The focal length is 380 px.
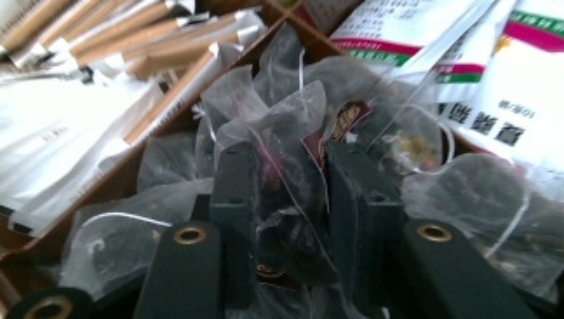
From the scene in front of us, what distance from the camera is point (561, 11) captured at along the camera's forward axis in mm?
145

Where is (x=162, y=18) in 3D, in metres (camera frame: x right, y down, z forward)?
(-0.050, -0.060, 0.155)

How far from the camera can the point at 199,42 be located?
0.436ft

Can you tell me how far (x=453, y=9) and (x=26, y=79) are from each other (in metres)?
0.17

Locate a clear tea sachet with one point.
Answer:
[282, 162]

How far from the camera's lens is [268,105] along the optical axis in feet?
0.41

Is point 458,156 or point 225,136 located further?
point 458,156

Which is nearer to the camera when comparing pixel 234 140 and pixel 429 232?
pixel 429 232

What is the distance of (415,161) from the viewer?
0.12 metres

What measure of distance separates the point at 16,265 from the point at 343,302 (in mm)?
94

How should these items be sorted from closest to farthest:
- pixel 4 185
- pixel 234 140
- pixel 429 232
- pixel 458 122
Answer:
pixel 429 232
pixel 234 140
pixel 4 185
pixel 458 122

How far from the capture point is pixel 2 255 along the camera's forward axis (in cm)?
10.4

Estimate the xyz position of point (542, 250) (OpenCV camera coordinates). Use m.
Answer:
(0.074, 0.026, 0.113)

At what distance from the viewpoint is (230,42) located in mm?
133

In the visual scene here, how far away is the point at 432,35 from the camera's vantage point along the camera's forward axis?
5.55 inches

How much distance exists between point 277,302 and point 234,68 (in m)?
0.08

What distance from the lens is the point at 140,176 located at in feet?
0.41

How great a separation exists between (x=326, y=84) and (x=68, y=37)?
11.2 cm
